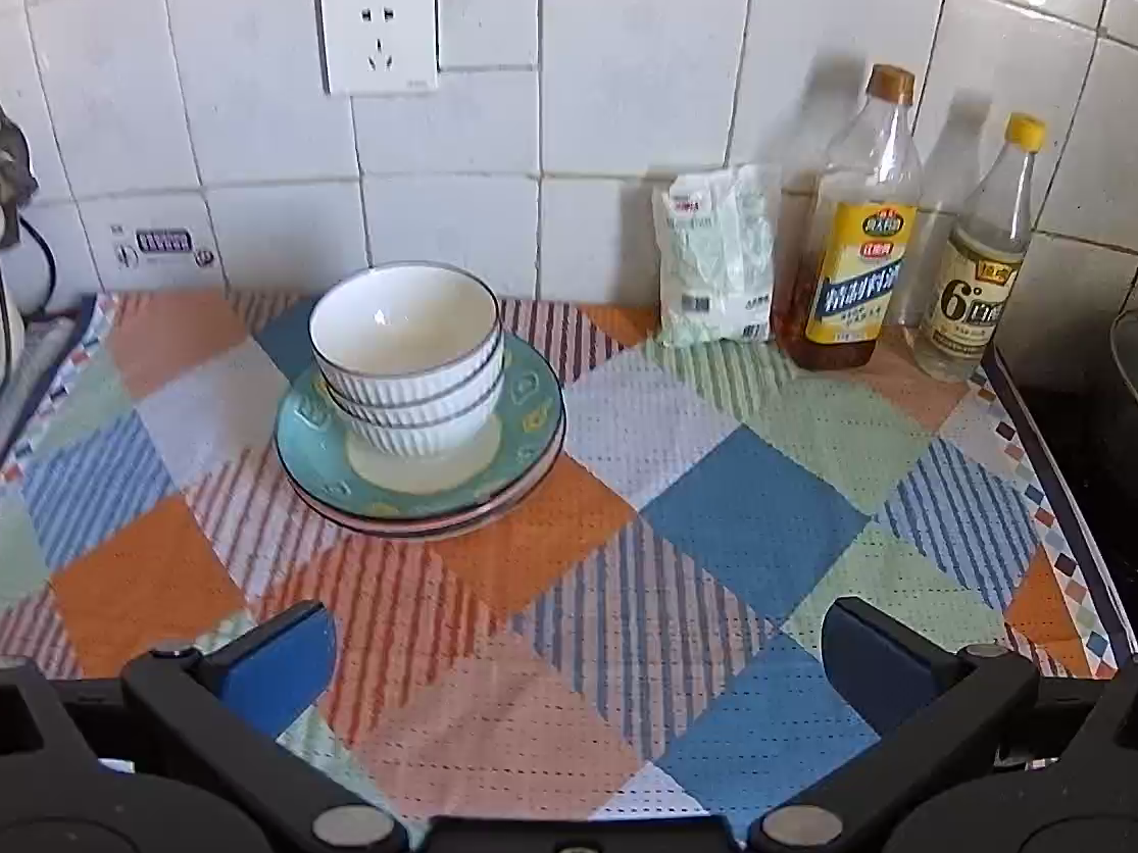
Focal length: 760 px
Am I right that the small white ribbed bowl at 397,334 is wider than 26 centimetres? nope
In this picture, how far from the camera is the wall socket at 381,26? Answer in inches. approx. 19.0 inches
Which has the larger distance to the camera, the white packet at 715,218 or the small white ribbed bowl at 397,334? the white packet
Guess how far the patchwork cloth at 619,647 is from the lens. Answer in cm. approx. 42.8 centimetres
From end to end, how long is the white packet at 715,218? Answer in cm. approx. 13.6 centimetres
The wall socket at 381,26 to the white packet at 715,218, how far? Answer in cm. approx. 29.6 centimetres
